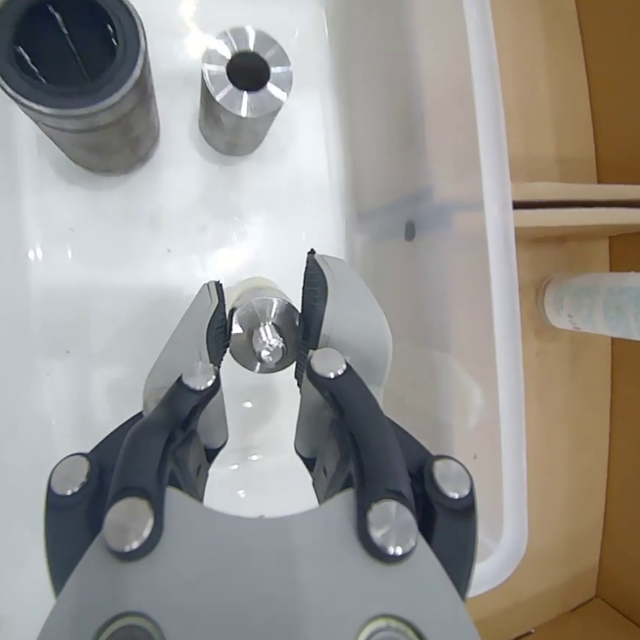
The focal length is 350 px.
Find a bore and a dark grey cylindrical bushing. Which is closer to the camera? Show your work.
Bore: at (244, 94), depth ≈ 14.3 cm
Dark grey cylindrical bushing: at (71, 103), depth ≈ 11.2 cm
Compare the depths: 11.2 < 14.3
Answer: dark grey cylindrical bushing
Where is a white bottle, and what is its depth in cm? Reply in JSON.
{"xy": [633, 312], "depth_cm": 17.9}
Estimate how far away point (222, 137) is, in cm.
17.1
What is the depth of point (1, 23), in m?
0.107
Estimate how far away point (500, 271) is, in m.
0.117
